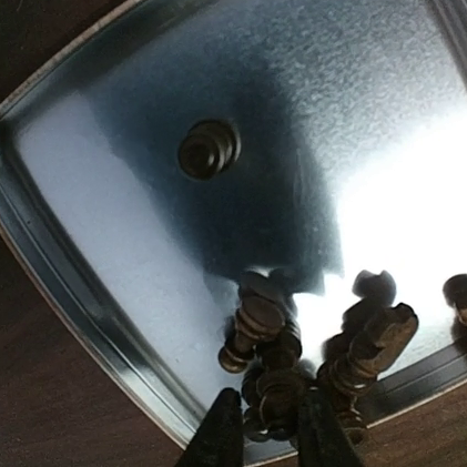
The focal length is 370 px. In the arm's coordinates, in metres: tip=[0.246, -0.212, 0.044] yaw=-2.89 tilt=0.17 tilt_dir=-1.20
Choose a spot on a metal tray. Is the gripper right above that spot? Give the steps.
Metal tray: at (351, 57)
Going straight down, the gripper lands at: (271, 381)
Error right in the image ≈ 0.023 m
Error up in the image ≈ 0.093 m
Image right, in the arm's axes = (cos(yaw), sin(yaw)) = (cos(-2.89), sin(-2.89)) = (-0.969, -0.249)
Image up, in the arm's axes = (-sin(yaw), cos(yaw)) = (0.249, -0.969)
Move = error right × image right + error up × image up = 0.023 × (-0.969, -0.249) + 0.093 × (0.249, -0.969) = (0.001, -0.096) m
Target = tip + move = (0.246, -0.212) + (0.001, -0.096) = (0.247, -0.308) m
Length of the move = √(0.001² + (-0.096)²) = 0.096 m
Lined up (within 0.02 m)? 0.096 ≥ 0.02, so no
